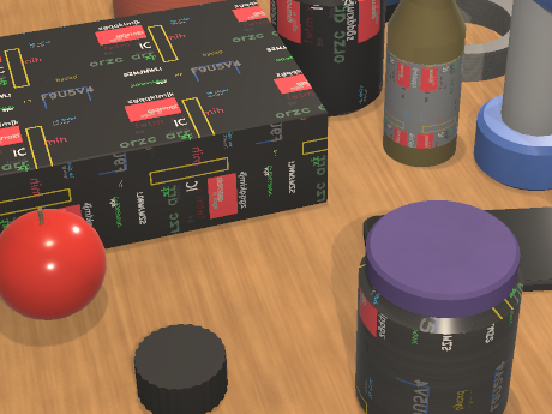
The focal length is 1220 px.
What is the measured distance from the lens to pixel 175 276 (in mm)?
722

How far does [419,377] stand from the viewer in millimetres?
583

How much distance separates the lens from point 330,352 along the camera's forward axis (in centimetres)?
67.1

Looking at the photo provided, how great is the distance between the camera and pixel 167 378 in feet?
2.055

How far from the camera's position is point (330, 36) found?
805 mm

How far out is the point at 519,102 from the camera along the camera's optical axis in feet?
2.492

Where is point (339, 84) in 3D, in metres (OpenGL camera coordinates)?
(0.043, 0.084, -0.829)

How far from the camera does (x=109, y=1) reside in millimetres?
989

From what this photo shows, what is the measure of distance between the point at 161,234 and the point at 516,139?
0.230m

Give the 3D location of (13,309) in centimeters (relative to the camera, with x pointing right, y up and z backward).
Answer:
(-14.3, -5.6, -67.7)

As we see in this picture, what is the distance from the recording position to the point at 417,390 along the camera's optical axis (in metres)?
0.589

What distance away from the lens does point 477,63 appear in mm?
875

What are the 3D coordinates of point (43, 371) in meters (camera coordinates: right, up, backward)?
(-0.124, -0.088, -0.664)
